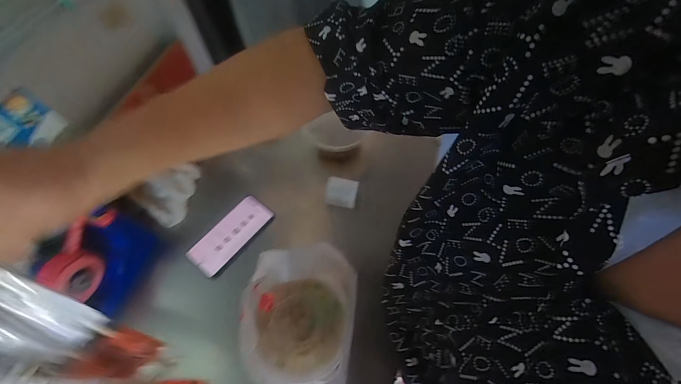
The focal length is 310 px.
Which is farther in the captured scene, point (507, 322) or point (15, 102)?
point (15, 102)

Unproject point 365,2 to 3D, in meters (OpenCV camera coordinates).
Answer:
(0.106, -0.815, 1.340)

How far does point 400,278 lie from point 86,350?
277 mm

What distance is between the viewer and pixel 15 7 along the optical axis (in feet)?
1.501

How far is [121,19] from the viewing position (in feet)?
1.813

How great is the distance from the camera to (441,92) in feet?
0.765

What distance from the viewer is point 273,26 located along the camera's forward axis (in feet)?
4.913

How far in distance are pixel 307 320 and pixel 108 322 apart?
9.44 inches

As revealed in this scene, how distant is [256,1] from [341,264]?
1.421 meters

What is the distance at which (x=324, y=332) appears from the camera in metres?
0.417

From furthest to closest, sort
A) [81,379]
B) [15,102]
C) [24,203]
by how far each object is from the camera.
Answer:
[15,102]
[81,379]
[24,203]

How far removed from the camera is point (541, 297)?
0.217 m

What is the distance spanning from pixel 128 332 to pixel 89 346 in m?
0.024

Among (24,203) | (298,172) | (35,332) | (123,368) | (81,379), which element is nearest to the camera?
(24,203)

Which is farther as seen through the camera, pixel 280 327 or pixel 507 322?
pixel 280 327

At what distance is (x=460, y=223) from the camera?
26.5 centimetres

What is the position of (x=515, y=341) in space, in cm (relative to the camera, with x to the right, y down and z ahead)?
(13.0, 11.1, 23.1)

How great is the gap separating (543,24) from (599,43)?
0.027m

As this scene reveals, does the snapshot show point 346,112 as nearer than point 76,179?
No

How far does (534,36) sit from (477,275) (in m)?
0.182

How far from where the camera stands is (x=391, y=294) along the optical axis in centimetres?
35.8

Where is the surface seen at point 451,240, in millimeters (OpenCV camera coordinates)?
(99, 44, 278)

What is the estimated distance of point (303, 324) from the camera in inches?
16.35
